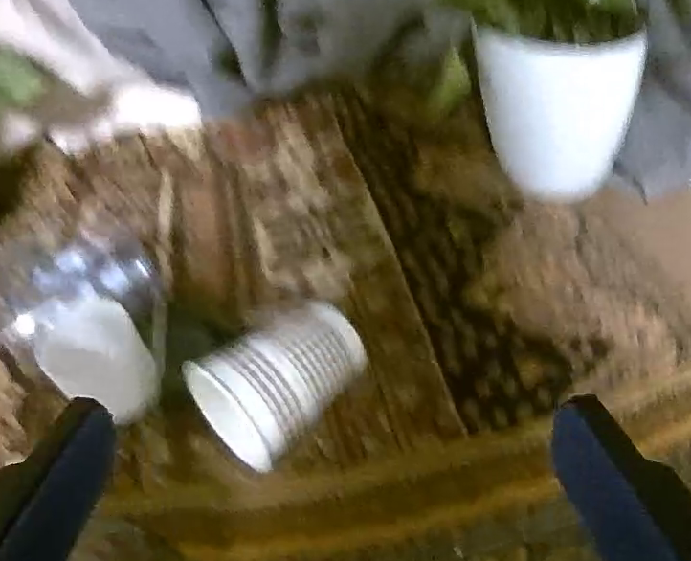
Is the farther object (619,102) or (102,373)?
(619,102)

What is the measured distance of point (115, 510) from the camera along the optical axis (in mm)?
341

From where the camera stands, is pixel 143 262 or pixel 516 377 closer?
pixel 516 377

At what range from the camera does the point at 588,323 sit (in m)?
0.40

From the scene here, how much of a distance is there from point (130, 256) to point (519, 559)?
1.080 ft

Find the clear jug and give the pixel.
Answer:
(76, 281)

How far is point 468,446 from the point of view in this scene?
0.35 meters

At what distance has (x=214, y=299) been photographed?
0.46 metres

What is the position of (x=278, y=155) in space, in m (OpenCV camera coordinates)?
(-0.066, -0.124, 0.581)

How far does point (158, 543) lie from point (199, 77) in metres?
0.41

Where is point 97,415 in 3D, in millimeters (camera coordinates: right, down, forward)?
(-47, 26, 103)

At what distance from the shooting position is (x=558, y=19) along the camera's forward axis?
37.6cm

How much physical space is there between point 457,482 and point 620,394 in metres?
0.12

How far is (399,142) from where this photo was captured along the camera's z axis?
56.5 centimetres

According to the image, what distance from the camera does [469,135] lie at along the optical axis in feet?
1.82

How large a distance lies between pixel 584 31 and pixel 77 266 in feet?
1.34

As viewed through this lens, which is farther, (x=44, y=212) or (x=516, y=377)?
(x=44, y=212)

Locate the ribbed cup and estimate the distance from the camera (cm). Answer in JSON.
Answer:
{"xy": [277, 382], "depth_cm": 32.9}

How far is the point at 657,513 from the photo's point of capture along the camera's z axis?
7.3 centimetres
